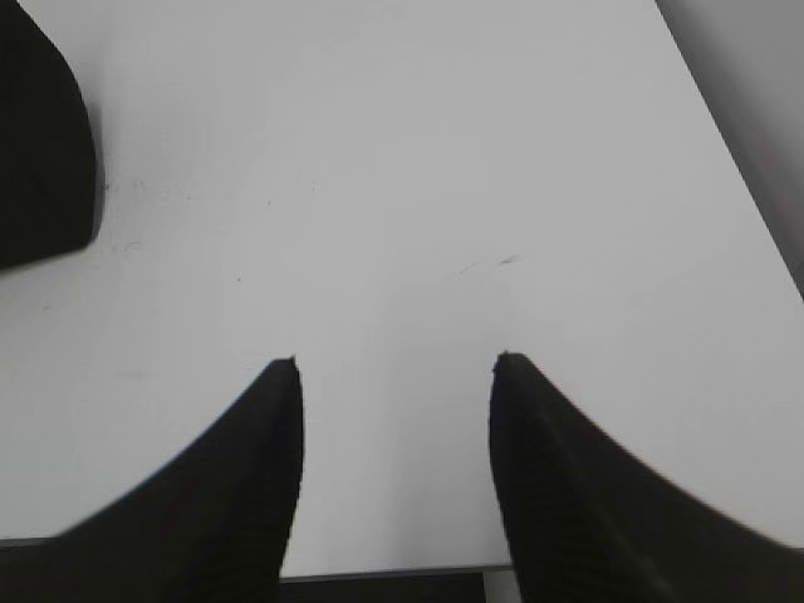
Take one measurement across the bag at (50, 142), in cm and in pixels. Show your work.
Physical size ~ 15.2 cm
Endpoints: (50, 42), (50, 258)
Size in pixels = 258 - 42 = 216 px
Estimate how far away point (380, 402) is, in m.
0.347
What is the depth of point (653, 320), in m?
0.375
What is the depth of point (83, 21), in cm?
53.6
